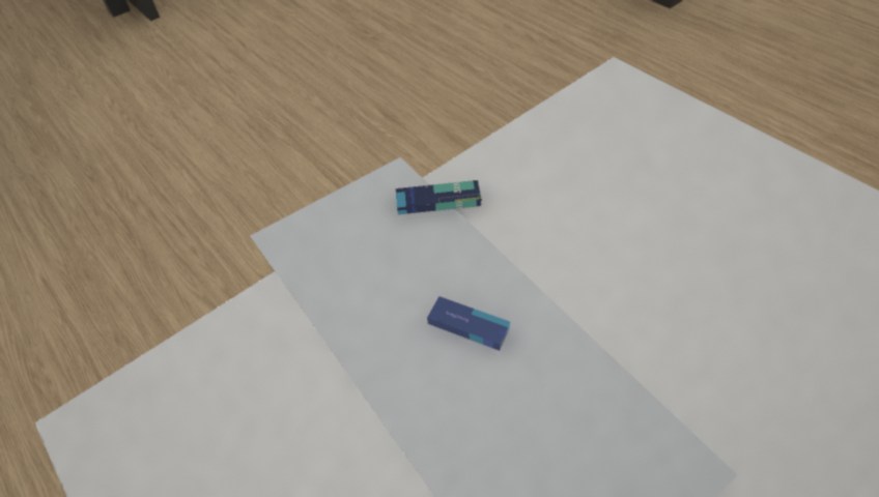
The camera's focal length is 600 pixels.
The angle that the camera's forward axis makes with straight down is 39 deg.
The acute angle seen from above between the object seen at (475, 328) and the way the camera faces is 61 deg.
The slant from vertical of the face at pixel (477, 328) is 89 deg.
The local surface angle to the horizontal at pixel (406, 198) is 0 deg.
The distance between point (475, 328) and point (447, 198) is 21 cm.
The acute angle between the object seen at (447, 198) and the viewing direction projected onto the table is 88 deg.
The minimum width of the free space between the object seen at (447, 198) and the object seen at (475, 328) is 16 cm.
